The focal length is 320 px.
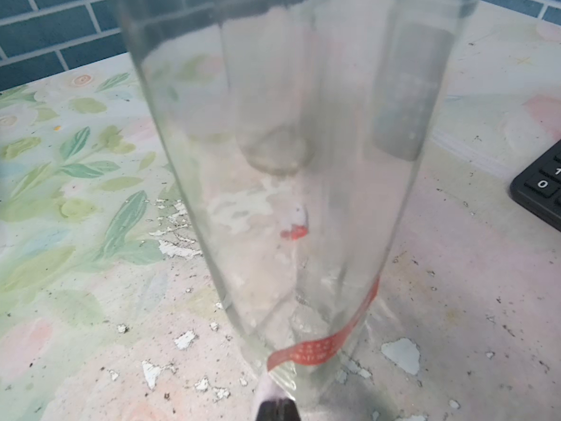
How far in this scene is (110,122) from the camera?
13.41 inches

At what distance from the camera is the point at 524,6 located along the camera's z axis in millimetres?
507

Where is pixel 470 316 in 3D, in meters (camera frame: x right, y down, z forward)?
(0.114, 0.060, 0.193)

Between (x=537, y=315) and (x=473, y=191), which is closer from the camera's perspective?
(x=537, y=315)

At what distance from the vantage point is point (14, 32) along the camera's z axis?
418 mm

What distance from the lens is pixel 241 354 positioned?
0.18 metres

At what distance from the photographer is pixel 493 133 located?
309 mm

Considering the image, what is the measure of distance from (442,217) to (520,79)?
0.23 m

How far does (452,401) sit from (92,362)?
0.20 meters

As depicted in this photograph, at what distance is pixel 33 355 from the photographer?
0.18m

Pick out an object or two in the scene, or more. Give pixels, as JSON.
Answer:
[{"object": "bottle", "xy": [279, 132]}, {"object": "red label", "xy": [323, 345]}]

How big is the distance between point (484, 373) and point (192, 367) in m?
0.16

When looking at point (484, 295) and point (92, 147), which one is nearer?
point (484, 295)

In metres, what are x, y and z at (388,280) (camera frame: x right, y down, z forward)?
(0.070, 0.044, 0.211)

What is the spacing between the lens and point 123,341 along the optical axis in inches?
7.37

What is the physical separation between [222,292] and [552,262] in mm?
220

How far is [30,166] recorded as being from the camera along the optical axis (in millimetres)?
298

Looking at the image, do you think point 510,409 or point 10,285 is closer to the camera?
point 510,409
